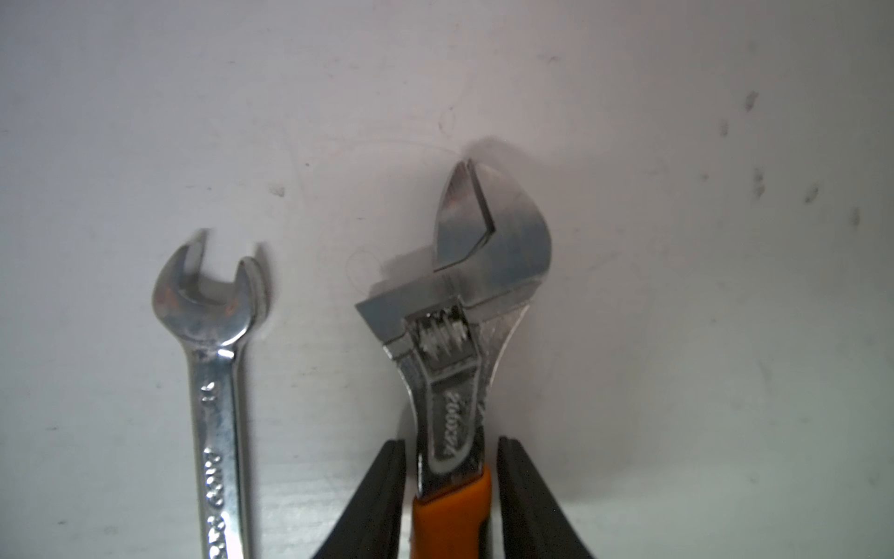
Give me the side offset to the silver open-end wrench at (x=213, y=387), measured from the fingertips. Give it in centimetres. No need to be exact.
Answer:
7 cm left.
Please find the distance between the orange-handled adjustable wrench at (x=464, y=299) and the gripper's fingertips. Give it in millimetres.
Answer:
~48 mm.
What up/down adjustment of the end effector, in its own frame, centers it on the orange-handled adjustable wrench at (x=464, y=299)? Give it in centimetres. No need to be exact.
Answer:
5 cm up.
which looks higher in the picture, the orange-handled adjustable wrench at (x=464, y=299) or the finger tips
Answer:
The orange-handled adjustable wrench at (x=464, y=299).
